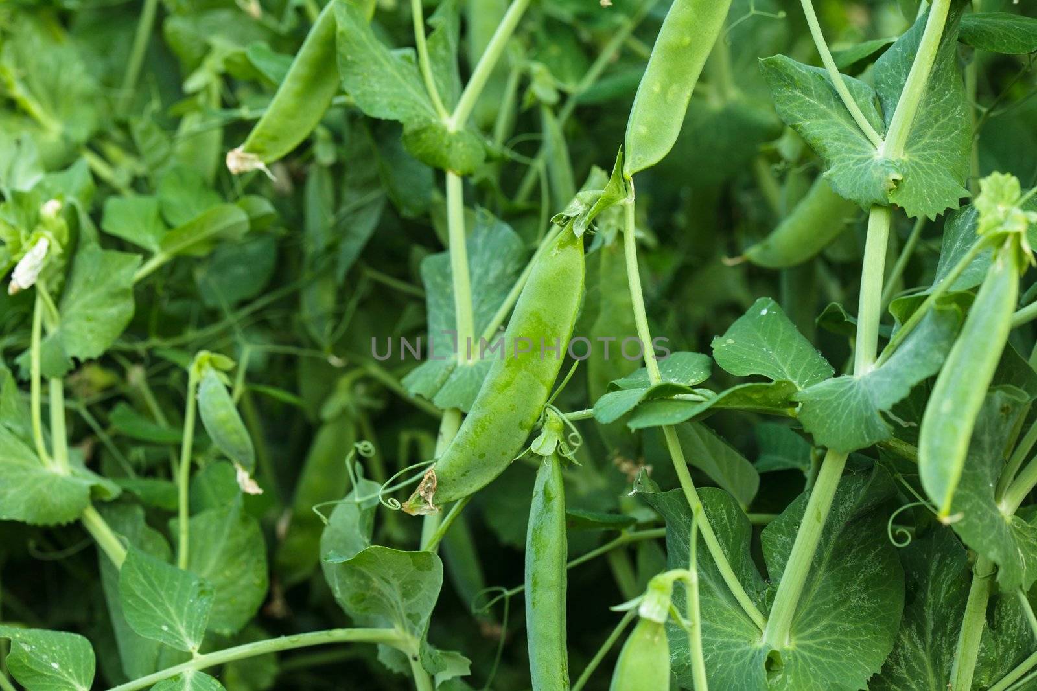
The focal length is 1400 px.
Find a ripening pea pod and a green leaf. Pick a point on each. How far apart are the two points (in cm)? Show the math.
Ripening pea pod: pixel (512, 380), depth ≈ 34.3 cm
Green leaf: pixel (877, 388), depth ≈ 31.4 cm
Difference in the image plane ≈ 8.2 cm
Depth difference = 34.3 - 31.4 = 2.9 cm
Total distance = √(difference in the image plane² + depth difference²) = √(8.2² + 2.9²) = 8.7 cm
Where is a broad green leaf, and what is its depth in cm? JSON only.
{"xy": [487, 300], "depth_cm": 41.0}
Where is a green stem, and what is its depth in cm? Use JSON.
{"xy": [667, 429], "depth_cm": 33.6}
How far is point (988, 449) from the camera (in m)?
0.320
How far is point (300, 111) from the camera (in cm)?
41.0
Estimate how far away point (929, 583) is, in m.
0.345
